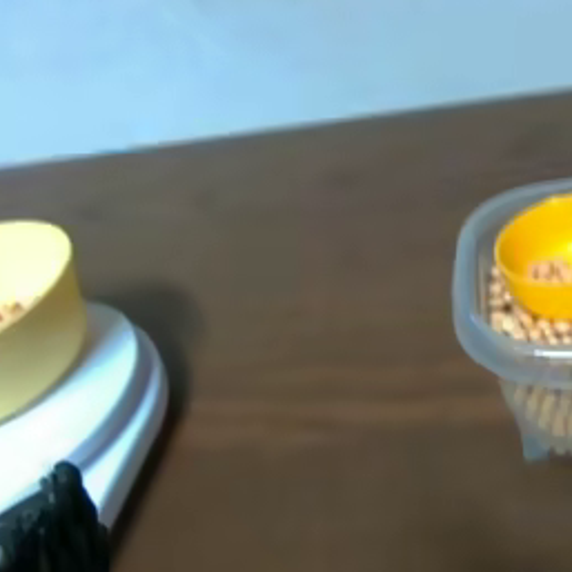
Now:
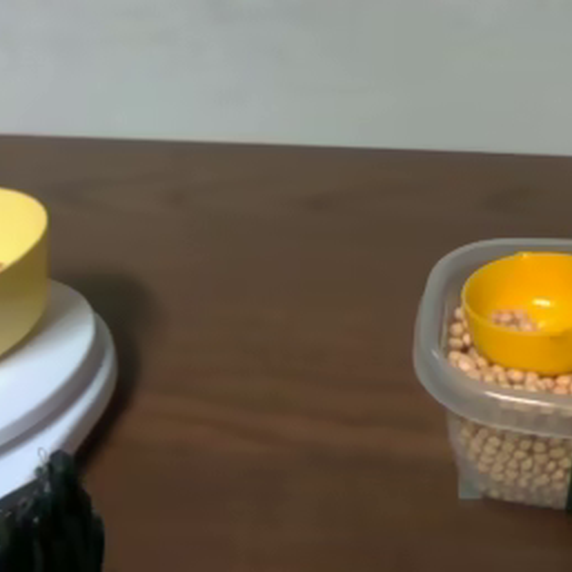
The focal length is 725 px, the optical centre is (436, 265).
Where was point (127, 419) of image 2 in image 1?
[186, 428]
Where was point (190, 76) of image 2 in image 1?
[193, 74]
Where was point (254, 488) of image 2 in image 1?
[319, 478]
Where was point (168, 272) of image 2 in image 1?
[203, 275]
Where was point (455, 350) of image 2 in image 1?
[497, 311]
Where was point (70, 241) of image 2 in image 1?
[104, 260]
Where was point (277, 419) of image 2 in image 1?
[331, 406]
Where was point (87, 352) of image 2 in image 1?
[135, 368]
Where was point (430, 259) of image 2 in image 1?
[458, 221]
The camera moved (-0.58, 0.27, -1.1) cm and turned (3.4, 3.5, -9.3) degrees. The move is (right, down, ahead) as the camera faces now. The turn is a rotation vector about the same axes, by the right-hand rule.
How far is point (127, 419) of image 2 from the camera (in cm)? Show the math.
Same point in image 1: (186, 428)
Lens distortion: small
Without the rotation = (186, 428) rotated by (-3.4, -3.5, 9.3) degrees = (104, 430)
Shift in x = 104 − 127 = -23 px
Pixels from centre = 104 − 436 = -332 px
Depth = (focal length × move right − pixels from centre × move ahead) ÷ shift = (725 × (-0.58) − (-332) × (-1.1)) ÷ (-23) = (-420.5 − 365.2) ÷ (-23) = -785.7 ÷ (-23) = 34.2 cm
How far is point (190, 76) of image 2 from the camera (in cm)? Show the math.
Same point in image 1: (193, 74)
Lens distortion: small
Without the rotation = (193, 74) rotated by (-3.4, -3.5, 9.3) degrees = (178, 75)
Shift in x = 178 − 190 = -12 px
Pixels from centre = 178 − 436 = -258 px
Depth = (focal length × move right − pixels from centre × move ahead) ÷ shift = (725 × (-0.58) − (-258) × (-1.1)) ÷ (-12) = (-420.5 − 283.8) ÷ (-12) = -704.3 ÷ (-12) = 58.7 cm
